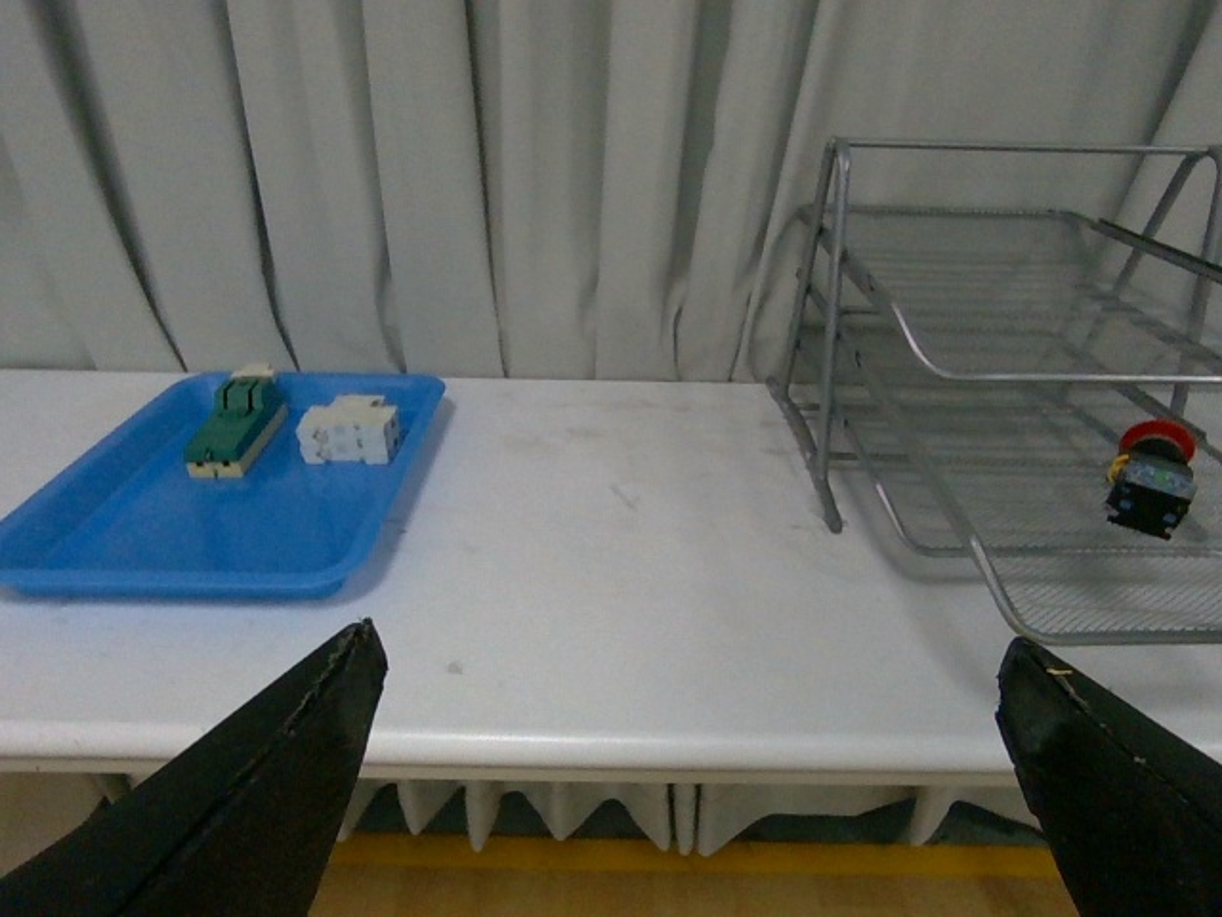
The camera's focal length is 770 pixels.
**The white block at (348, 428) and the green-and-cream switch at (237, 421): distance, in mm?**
105

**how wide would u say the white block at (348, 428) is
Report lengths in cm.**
8.4

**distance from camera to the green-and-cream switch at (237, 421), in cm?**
66.2

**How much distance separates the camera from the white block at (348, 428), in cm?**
64.5

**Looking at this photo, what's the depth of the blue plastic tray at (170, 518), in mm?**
588

